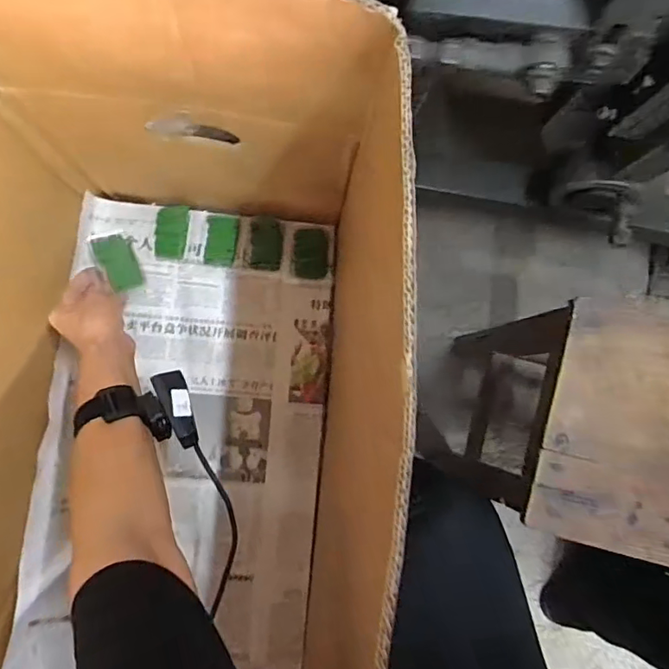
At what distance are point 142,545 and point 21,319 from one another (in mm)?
304

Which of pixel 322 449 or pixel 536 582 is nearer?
pixel 322 449

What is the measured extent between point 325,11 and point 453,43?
194mm

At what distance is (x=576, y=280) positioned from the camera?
1.17 m

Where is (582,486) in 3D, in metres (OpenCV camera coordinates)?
(0.260, 0.159, 0.560)

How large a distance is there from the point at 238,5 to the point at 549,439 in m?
0.49

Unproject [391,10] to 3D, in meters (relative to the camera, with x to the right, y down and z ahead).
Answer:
(0.032, -0.181, 0.298)

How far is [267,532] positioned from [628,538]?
40.3 cm

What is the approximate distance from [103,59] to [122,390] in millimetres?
265

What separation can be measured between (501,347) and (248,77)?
0.54 m

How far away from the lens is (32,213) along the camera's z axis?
21.16 inches

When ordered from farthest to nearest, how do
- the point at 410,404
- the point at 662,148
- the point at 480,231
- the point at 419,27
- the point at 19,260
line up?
the point at 480,231 → the point at 662,148 → the point at 19,260 → the point at 419,27 → the point at 410,404

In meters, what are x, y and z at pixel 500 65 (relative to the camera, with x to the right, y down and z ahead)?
(0.148, -0.239, 0.473)

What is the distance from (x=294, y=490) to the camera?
65.4 cm

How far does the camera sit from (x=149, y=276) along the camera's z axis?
2.169ft

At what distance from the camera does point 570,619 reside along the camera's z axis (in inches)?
37.98

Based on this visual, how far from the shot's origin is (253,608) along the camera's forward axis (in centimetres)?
62.6

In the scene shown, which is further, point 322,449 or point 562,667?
point 562,667

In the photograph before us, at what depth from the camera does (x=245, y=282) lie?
66.0 cm

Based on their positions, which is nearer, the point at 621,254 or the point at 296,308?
the point at 296,308

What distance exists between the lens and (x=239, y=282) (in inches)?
26.00

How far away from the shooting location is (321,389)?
0.66m

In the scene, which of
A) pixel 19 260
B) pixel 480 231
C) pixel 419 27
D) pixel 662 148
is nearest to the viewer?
pixel 419 27
